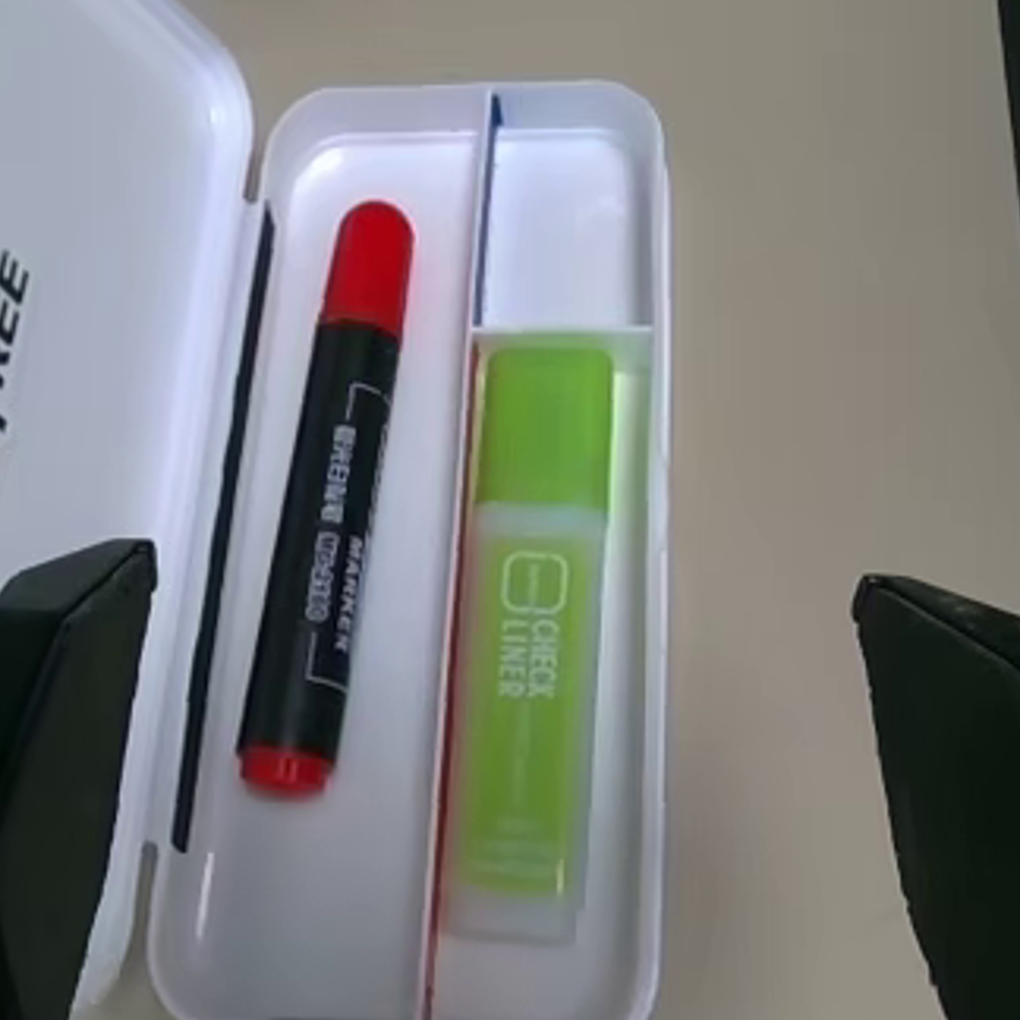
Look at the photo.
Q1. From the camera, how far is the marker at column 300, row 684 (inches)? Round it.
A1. Roughly 9 in.

